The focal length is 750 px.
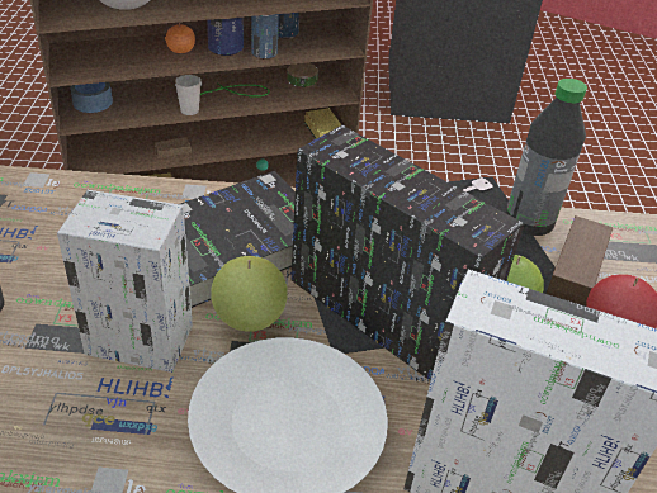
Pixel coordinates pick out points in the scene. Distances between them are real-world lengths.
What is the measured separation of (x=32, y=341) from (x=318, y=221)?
31.7 cm

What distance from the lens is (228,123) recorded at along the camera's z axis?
2.11m

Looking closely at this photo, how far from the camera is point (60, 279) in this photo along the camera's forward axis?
81.3 cm

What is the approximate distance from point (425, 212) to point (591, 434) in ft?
0.74

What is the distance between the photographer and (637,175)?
2.29 metres

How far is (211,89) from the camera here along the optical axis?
1.99 m

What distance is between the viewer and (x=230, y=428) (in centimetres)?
68.1

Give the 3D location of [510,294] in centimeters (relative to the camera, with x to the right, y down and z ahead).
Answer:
(12.7, 3.4, 53.6)

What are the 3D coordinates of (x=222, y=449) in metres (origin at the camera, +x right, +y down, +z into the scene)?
(-0.094, 0.179, 0.658)

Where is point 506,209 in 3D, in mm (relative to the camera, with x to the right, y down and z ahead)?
(219, -46, 940)

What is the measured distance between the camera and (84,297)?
0.68 metres

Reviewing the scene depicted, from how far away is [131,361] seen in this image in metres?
0.73

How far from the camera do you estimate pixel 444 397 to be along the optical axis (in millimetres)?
560

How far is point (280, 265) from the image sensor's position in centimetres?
84.2

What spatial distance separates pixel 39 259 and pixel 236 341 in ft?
0.85
